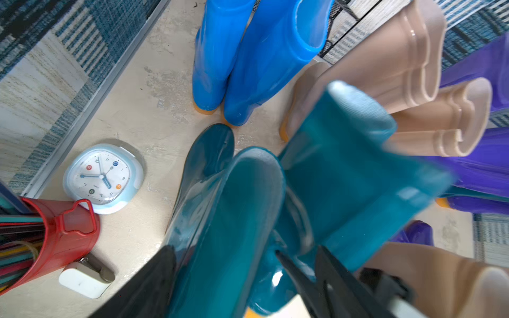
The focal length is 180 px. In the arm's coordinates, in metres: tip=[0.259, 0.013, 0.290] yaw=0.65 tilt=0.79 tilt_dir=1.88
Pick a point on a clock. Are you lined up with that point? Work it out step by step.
Clock: at (103, 177)
Going straight down, the gripper lands at: (202, 219)
Offset right in the picture ≈ -0.161 m
Offset up in the picture ≈ 0.066 m
Picture right, in the arm's axes = (cos(yaw), sin(yaw)) = (cos(0.65), sin(0.65)) = (0.796, 0.605)
Picture up, in the arm's axes = (-sin(yaw), cos(yaw)) = (-0.605, 0.796)
Move = offset right × picture right + offset up × picture up = -0.161 × (0.796, 0.605) + 0.066 × (-0.605, 0.796) = (-0.168, -0.045) m
New position = tip + move = (0.259, 0.013) + (-0.168, -0.045) = (0.091, -0.032) m
Distance to move = √((-0.168)² + (-0.045)²) = 0.174 m
Lined up (within 0.02 m)? 0.174 ≥ 0.02, so no
